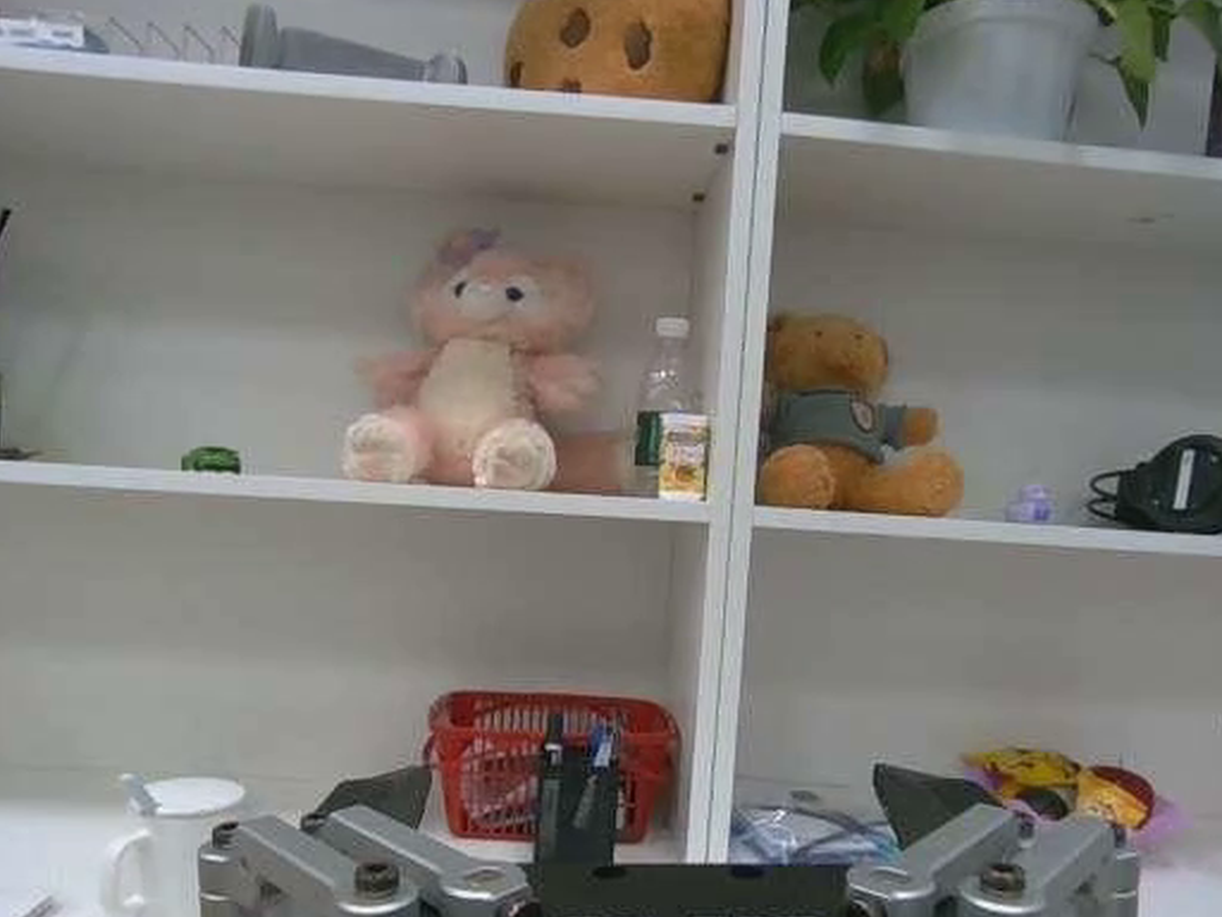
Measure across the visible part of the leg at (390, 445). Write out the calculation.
Real size ≈ 7.9 cm
Edge pixels: (344, 445), (430, 445)
Size in pixels = 430 − 344 = 86 px
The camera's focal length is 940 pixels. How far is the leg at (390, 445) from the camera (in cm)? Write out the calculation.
Depth = focal length × real size ÷ size in pixels = 940 × 7.9 ÷ 86 = 86.3 cm
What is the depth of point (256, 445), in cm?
103.7
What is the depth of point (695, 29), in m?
0.85
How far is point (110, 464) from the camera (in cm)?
102.5
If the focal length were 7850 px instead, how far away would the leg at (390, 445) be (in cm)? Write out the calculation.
Depth = focal length × real size ÷ size in pixels = 7850 × 7.9 ÷ 86 = 721.1 cm
